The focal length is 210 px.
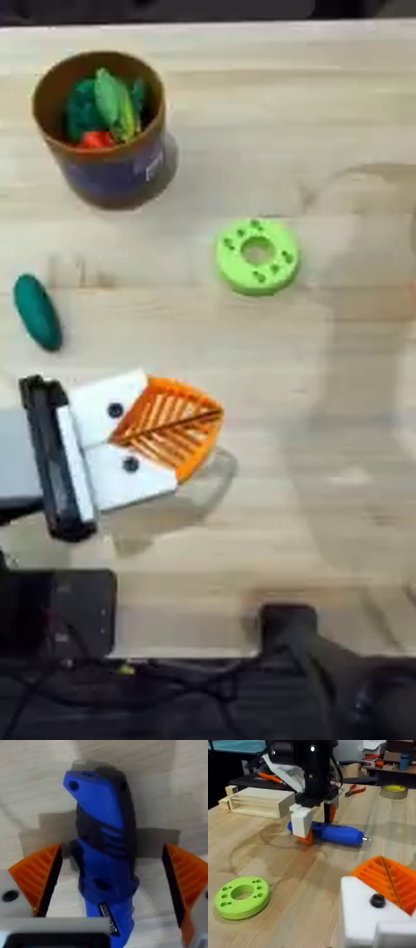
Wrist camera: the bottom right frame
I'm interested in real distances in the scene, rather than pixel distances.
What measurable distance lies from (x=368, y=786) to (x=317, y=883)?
2.097ft

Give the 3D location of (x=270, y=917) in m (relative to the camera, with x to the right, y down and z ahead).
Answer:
(-0.067, 0.120, 0.349)

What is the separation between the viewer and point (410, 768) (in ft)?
6.078

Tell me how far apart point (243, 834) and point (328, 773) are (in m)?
0.291

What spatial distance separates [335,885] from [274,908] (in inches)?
4.67

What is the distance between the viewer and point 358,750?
6.359 ft

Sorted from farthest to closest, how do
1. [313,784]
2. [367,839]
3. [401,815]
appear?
1. [401,815]
2. [367,839]
3. [313,784]

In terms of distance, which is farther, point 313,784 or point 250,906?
point 313,784

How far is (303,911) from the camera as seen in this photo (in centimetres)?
35.4

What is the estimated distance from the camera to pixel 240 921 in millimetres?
346

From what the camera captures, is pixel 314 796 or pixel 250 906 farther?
pixel 314 796

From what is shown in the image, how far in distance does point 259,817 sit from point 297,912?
1.340 feet

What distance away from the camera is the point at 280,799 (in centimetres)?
66.9

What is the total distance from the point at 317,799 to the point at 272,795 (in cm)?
28.9

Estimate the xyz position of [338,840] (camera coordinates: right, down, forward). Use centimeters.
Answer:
(6.4, -0.9, 50.8)

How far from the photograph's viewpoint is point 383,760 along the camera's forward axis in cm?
196.9

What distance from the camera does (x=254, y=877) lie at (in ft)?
1.328

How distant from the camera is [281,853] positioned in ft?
1.654

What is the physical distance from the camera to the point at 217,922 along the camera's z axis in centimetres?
34.9

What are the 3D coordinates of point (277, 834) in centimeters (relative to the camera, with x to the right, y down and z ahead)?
(-9.4, -2.4, 58.2)

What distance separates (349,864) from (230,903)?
0.794ft

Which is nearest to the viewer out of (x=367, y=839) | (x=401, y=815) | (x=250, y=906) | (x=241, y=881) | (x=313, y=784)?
(x=250, y=906)

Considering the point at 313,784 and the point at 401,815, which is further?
the point at 401,815
